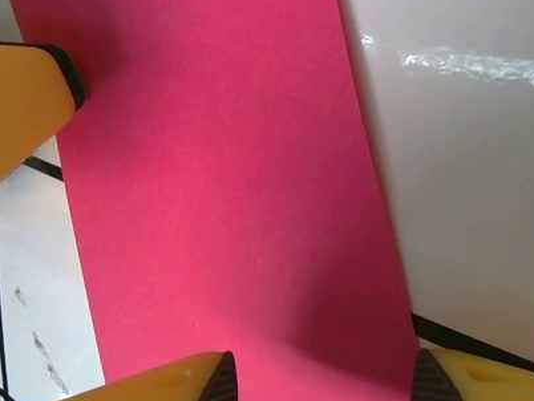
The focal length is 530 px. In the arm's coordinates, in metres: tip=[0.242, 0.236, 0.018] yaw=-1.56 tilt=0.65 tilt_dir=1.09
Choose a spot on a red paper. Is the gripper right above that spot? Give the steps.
Red paper: pixel (233, 230)
Spot straight below the gripper: (354, 356)
Offset right in the image ~ -0.029 m
Offset up in the image ~ 0.021 m
Image right, in the arm's axes = (cos(yaw), sin(yaw)) = (cos(-1.56), sin(-1.56)) = (0.011, -1.000)
Image up, in the arm's axes = (-sin(yaw), cos(yaw)) = (1.000, 0.011)
Move = offset right * image right + offset up * image up = -0.029 * (0.011, -1.000) + 0.021 * (1.000, 0.011) = (0.021, 0.029) m
Target = tip + move = (0.242, 0.236) + (0.021, 0.029) = (0.263, 0.265) m
Length of the move = sqrt(0.021**2 + 0.029**2) = 0.036 m
Lined up (within 0.02 m)? 0.036 >= 0.02, so no
